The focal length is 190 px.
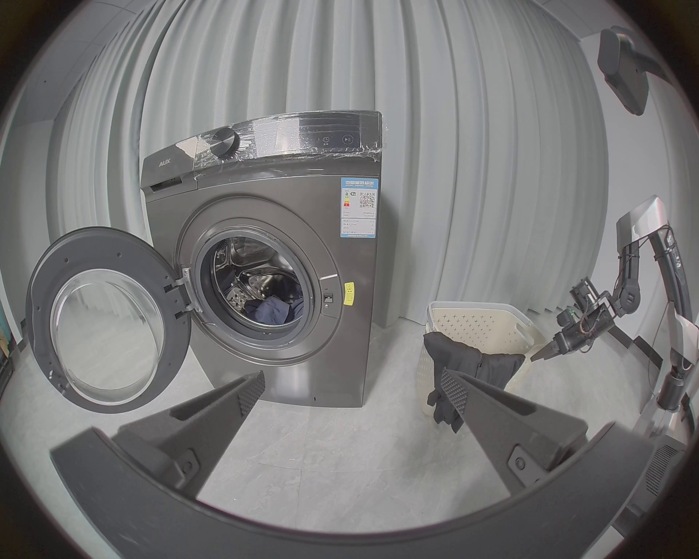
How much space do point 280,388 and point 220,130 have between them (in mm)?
714

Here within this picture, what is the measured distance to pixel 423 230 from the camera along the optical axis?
891 mm

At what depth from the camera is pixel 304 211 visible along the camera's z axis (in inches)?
13.24

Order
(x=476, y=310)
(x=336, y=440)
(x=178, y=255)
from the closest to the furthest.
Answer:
1. (x=178, y=255)
2. (x=336, y=440)
3. (x=476, y=310)

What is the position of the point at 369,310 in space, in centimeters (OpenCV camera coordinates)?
(4.5, 7.4, 41.9)

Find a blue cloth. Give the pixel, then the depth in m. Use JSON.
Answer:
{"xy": [273, 308], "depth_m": 0.635}

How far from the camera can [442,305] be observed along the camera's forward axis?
2.097ft

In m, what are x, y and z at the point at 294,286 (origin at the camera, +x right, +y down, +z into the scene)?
(-0.237, 0.036, 0.802)

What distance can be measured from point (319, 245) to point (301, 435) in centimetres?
60.4

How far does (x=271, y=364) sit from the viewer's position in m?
0.504

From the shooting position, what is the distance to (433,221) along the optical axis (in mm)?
849

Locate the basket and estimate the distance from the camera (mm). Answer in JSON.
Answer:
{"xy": [474, 308], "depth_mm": 631}

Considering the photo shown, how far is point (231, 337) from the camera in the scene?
1.555ft

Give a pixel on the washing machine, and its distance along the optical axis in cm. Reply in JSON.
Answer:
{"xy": [276, 203], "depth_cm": 33.5}

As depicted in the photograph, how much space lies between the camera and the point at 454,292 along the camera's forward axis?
98.0 centimetres

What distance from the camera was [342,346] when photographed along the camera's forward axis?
1.521 ft

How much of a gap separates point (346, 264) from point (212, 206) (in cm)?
31.6

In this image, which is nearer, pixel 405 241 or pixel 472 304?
pixel 472 304

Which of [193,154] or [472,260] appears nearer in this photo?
[193,154]

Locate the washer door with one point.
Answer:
(110, 320)

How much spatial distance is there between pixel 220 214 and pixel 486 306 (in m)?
0.889
